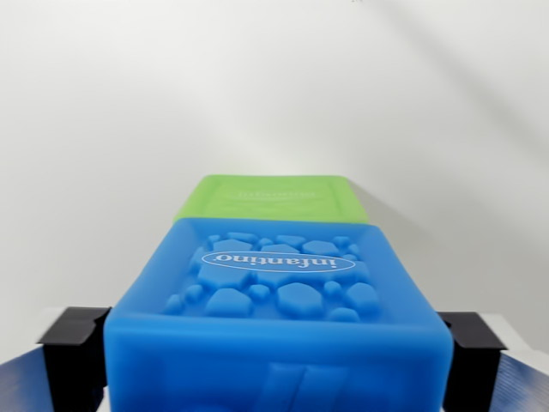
[request] Give me the depth of the spot at pixel (359, 181). Report lengths in inches.
[reply] 6.3
[request] Kindly provide the distance between the spot at pixel (383, 146) and the spot at pixel (359, 181). Report lengths in inches.
[reply] 0.6
[request] depth of the spot at pixel (95, 129)
Report lengths in inches.
[reply] 6.1
